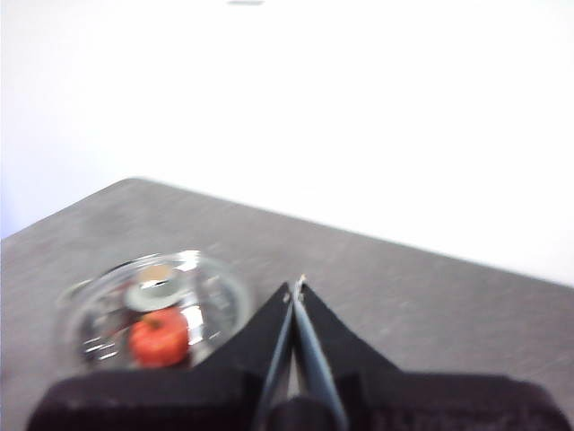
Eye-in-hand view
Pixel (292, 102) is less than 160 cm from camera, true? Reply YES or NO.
YES.
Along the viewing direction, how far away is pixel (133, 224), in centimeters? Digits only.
94.0
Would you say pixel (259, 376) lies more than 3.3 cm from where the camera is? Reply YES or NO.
YES.
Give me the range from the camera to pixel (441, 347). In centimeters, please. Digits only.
65.0
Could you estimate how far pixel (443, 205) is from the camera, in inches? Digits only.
32.7
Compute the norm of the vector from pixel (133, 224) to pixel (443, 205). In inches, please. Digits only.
27.1
